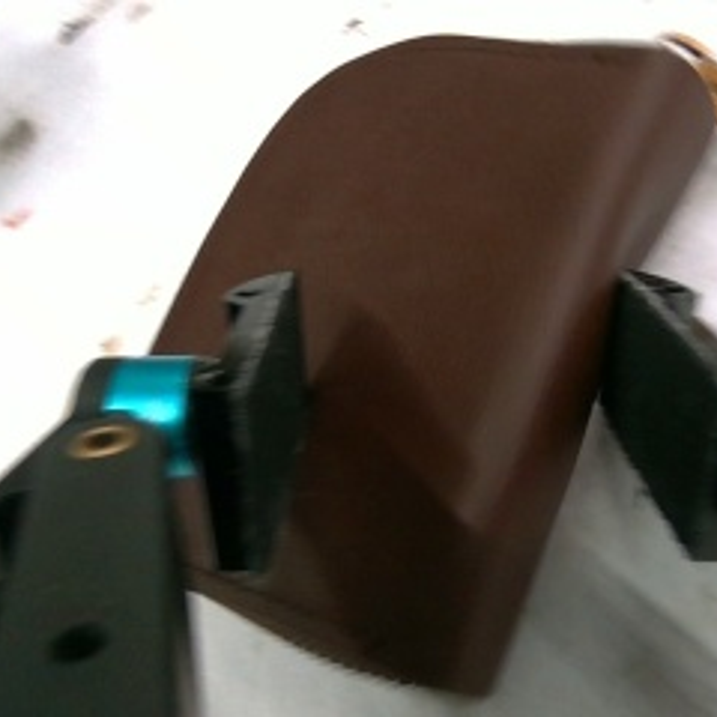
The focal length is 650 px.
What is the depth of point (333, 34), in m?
0.200
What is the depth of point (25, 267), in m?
0.213
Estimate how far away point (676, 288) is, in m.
0.091
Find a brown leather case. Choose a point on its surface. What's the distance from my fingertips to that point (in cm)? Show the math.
Where the fingertips would meet: pixel (453, 395), depth ≈ 11.2 cm
Brown leather case: pixel (461, 183), depth ≈ 11.0 cm
Ahead = object depth - fingertip depth = 11.0 - 11.2 = -0.2 cm
Right of the fingertips ≈ 0.1 cm
Down from the fingertips ≈ -3.6 cm
Total distance = √(ahead² + right² + down²) = √((-0.2)² + 0.1² + (-3.6)²) = 3.6 cm
